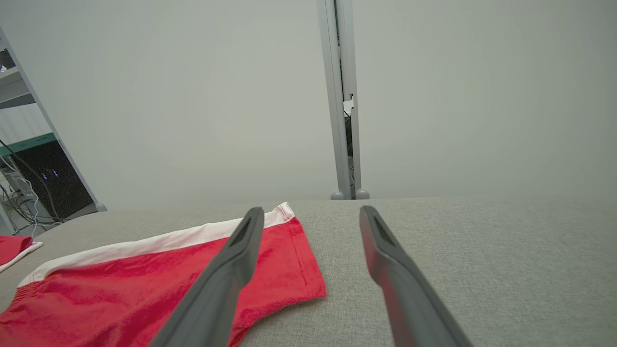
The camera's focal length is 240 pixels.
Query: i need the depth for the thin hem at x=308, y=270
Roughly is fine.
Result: 9 inches
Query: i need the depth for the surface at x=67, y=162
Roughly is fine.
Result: 59 inches
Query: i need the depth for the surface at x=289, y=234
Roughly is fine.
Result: 12 inches
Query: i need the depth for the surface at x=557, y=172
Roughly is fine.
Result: 22 inches
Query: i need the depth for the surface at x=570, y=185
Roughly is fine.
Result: 22 inches
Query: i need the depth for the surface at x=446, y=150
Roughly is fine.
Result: 23 inches
